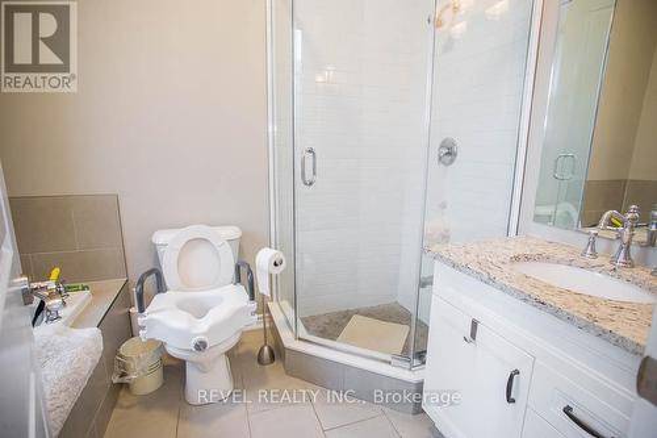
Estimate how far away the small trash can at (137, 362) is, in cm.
169.7
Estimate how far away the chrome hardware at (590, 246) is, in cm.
124.6
